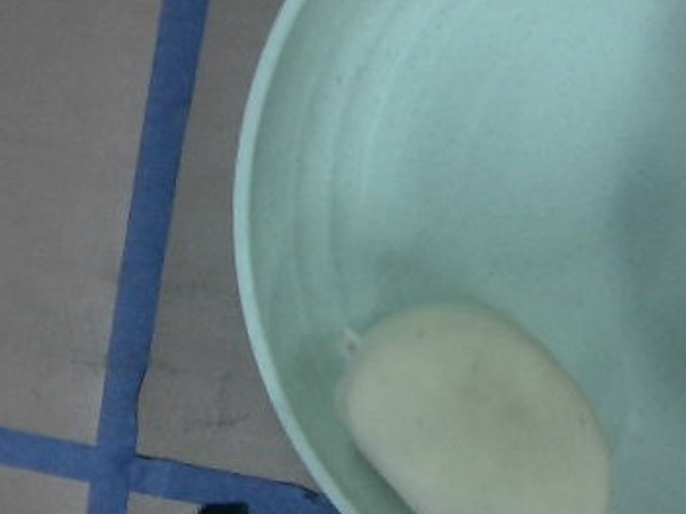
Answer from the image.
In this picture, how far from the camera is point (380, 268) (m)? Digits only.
0.211

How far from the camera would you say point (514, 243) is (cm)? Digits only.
20.7

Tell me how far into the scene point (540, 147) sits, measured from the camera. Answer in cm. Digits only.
20.1

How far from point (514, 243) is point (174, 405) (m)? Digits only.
0.094

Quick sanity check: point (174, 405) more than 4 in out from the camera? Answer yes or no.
Yes

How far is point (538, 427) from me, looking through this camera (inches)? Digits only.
7.1

